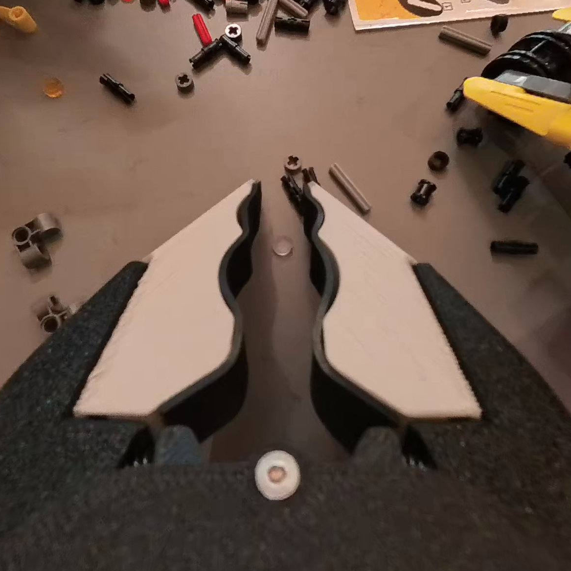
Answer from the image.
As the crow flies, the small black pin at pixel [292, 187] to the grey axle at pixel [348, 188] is 23 mm.
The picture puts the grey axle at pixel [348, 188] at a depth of 153 mm.
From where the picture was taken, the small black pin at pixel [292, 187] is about 151 mm away.
